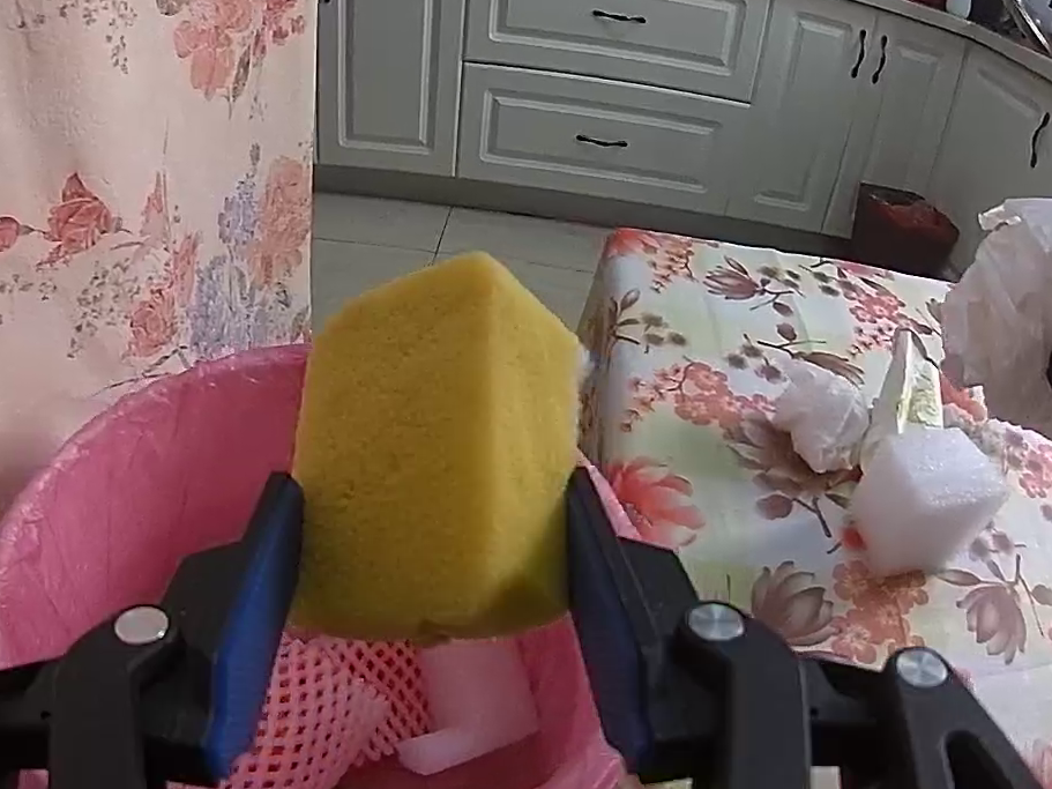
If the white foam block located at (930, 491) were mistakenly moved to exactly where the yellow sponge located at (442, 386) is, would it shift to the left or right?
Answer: Left.
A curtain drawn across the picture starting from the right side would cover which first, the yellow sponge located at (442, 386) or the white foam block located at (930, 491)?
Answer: The white foam block.
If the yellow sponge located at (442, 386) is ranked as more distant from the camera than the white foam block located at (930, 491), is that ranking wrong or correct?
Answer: Wrong.
